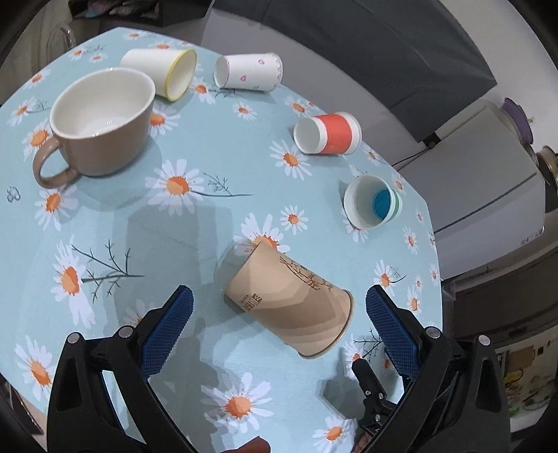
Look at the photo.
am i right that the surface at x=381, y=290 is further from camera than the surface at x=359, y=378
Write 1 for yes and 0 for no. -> 0
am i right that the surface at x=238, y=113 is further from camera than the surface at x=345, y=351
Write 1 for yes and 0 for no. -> 1
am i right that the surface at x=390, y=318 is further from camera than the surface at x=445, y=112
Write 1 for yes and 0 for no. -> 0
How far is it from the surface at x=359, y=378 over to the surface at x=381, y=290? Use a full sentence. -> The segment joining the surface at x=359, y=378 and the surface at x=381, y=290 has a length of 5.4 inches.
